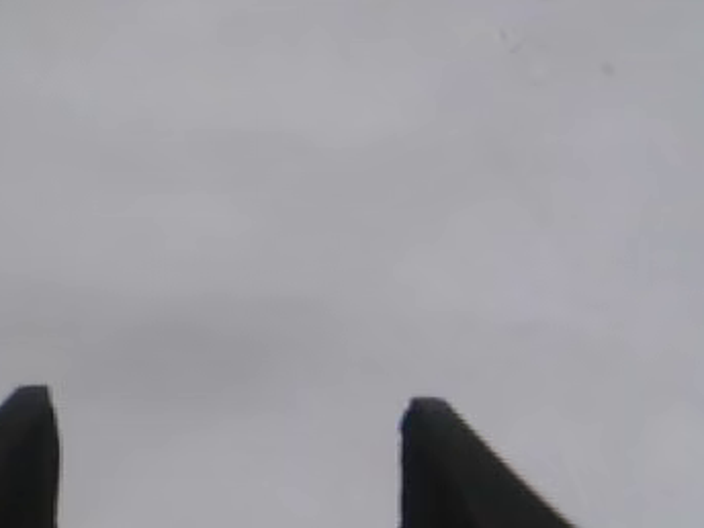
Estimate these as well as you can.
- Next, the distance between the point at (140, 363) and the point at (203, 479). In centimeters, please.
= 4.1
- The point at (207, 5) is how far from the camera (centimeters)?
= 38.4
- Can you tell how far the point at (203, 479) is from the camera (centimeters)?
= 31.3
